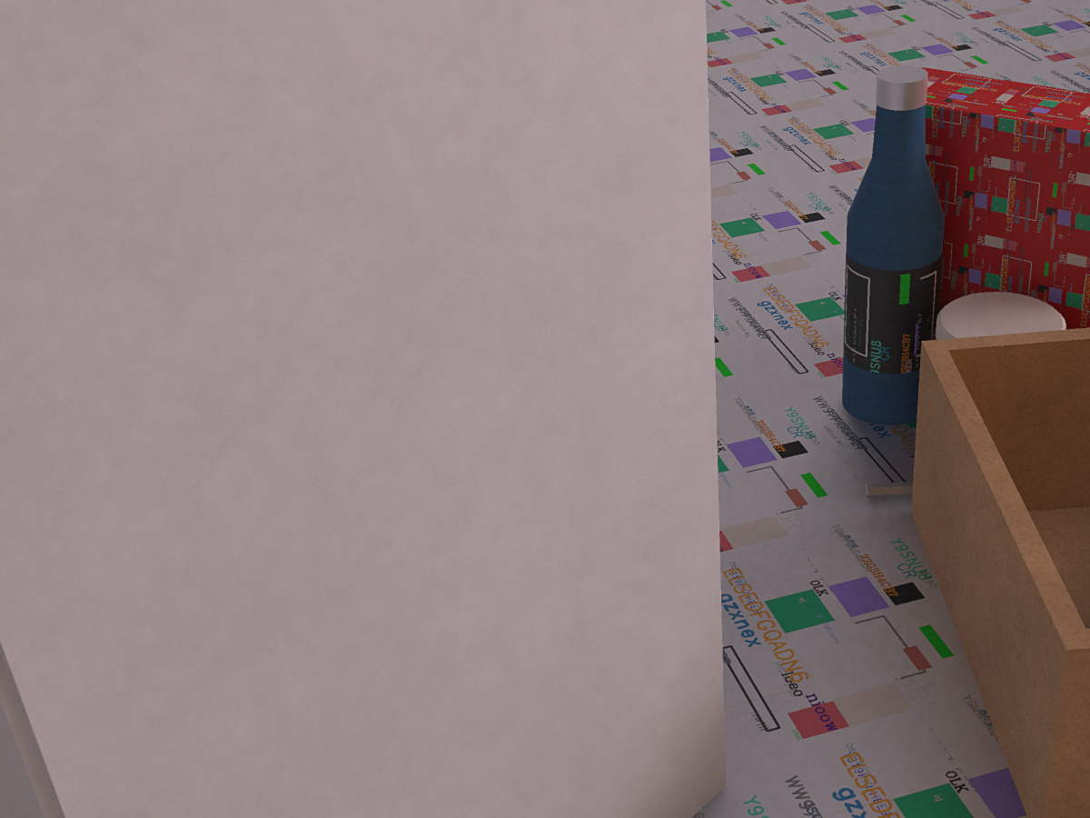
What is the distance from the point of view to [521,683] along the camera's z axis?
22.50 inches

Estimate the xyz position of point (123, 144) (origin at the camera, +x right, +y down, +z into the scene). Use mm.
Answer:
(-106, -67, 372)

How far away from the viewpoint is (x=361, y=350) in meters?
0.453

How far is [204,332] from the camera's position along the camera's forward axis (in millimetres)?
409

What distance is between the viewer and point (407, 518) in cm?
49.3

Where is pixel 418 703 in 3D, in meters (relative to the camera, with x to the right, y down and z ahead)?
(-0.046, 0.106, 0.530)

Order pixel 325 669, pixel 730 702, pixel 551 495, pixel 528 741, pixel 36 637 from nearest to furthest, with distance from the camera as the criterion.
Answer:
pixel 36 637 < pixel 325 669 < pixel 551 495 < pixel 528 741 < pixel 730 702

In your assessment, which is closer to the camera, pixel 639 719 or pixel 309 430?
pixel 309 430

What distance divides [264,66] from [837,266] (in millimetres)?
838

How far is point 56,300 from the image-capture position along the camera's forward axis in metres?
0.372

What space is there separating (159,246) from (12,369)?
0.163ft

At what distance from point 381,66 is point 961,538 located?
47.3 cm

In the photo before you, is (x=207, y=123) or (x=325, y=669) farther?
(x=325, y=669)

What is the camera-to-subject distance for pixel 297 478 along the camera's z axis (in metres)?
0.452

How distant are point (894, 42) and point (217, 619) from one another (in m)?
1.335

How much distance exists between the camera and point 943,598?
0.827 metres

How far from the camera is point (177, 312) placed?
0.400m
